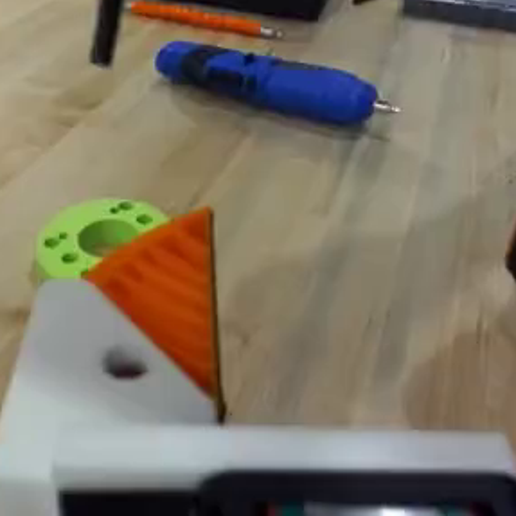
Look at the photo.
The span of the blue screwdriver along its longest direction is two hundred thirty millimetres.
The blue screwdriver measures forty-six millimetres across.
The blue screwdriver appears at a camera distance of five hundred fifty-one millimetres.
